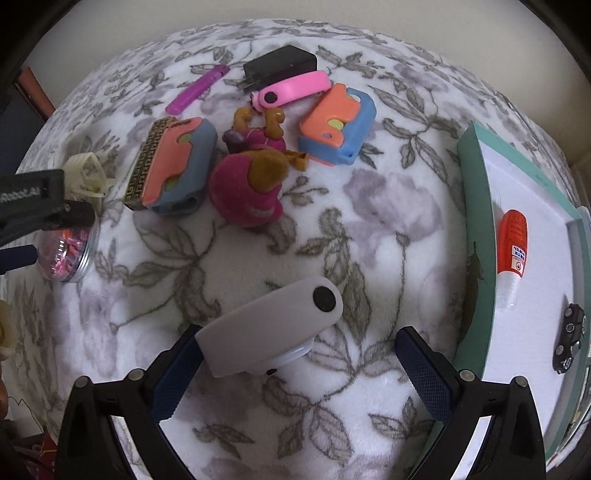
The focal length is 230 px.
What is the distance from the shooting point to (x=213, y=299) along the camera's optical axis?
11.5 centimetres

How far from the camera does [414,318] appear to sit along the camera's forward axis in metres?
0.112

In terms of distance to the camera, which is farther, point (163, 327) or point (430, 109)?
point (430, 109)

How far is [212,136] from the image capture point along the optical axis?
12.7cm

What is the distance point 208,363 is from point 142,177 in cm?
12.6

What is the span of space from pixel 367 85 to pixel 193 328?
0.776 feet

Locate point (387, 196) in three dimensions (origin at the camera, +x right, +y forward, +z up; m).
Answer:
(0.055, 0.130, 0.040)

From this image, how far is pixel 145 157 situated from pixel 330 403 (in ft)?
0.642

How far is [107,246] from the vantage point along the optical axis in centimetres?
12.2

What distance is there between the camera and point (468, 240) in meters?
0.120

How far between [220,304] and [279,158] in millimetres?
79

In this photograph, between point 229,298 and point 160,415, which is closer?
point 160,415

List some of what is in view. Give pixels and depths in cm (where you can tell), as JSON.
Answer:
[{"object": "magenta lighter", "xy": [195, 92], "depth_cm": 15.2}, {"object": "teal-edged tray", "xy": [476, 229], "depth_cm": 11.1}, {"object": "red tube", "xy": [512, 247]}]

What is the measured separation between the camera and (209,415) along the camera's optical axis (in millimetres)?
98

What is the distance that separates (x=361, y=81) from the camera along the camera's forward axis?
0.530 ft

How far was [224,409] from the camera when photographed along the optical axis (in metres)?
0.099

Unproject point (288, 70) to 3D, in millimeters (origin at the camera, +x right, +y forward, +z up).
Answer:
(-9, 134, 151)

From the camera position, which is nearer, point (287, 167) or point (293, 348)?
point (293, 348)
